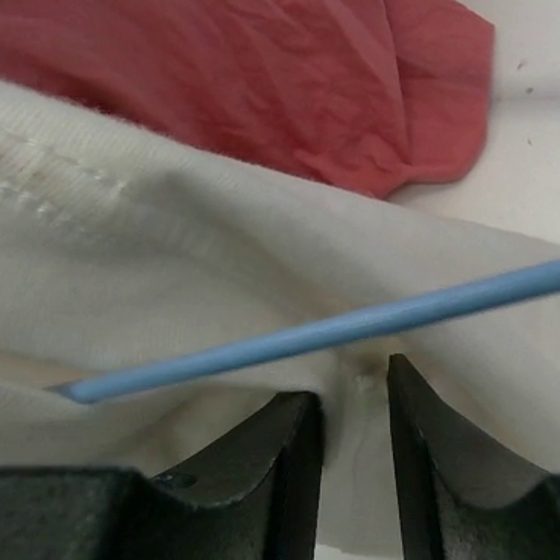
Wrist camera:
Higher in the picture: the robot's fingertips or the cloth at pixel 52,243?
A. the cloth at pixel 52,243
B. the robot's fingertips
A
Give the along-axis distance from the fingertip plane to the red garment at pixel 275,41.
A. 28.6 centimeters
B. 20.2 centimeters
A
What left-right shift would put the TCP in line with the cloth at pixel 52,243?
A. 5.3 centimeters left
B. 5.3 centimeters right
A
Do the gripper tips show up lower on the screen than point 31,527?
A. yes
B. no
B
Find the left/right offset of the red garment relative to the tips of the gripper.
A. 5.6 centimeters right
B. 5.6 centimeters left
B
